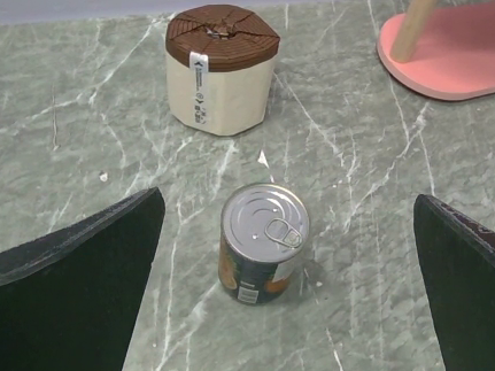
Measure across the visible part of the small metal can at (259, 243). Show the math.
Real span ≈ 6.8 cm
Endpoints: (219, 242), (303, 246)
Span in the image = √((303 − 219)² + (246 − 242)²) = 84 px
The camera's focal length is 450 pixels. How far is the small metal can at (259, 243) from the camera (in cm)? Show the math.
Depth = focal length × real span / span in the image = 450 × 6.8 / 84 = 36.4 cm
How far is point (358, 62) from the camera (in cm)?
67.1
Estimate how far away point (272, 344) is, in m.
0.416
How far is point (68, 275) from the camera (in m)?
0.092
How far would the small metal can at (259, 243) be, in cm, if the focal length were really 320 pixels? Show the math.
Depth = focal length × real span / span in the image = 320 × 6.8 / 84 = 25.9 cm
